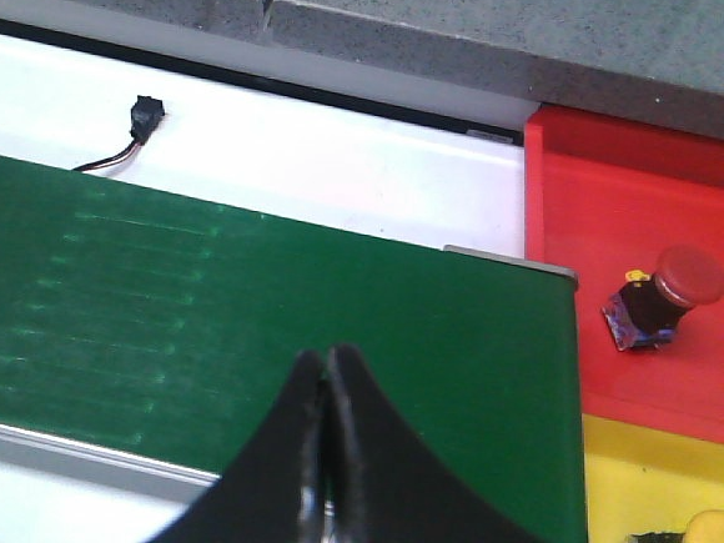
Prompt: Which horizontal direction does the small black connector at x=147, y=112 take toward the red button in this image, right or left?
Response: right

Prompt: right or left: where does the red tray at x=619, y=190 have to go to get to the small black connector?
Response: left

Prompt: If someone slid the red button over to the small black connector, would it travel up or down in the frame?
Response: up

